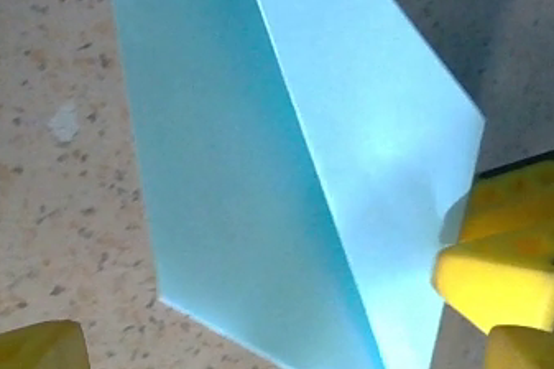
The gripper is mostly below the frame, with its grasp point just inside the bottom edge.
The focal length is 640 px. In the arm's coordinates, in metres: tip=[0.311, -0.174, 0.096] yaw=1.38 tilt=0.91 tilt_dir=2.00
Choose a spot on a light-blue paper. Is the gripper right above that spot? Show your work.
Light-blue paper: at (304, 233)
Where the gripper would land: (30, 268)
Error right in the picture ≈ 0.094 m
Error up in the picture ≈ -0.002 m
Picture right, in the arm's axes = (cos(yaw), sin(yaw)) = (cos(1.38), sin(1.38)) = (0.190, 0.982)
Picture up, in the arm's axes = (-sin(yaw), cos(yaw)) = (-0.982, 0.190)
Move = error right × picture right + error up × picture up = 0.094 × (0.190, 0.982) + (-0.002) × (-0.982, 0.190) = (0.020, 0.092) m
Goal = tip + move = (0.311, -0.174) + (0.020, 0.092) = (0.331, -0.082) m
Length of the move = √(0.020² + 0.092²) = 0.094 m
Lined up (within 0.02 m)? 0.094 ≥ 0.02, so no
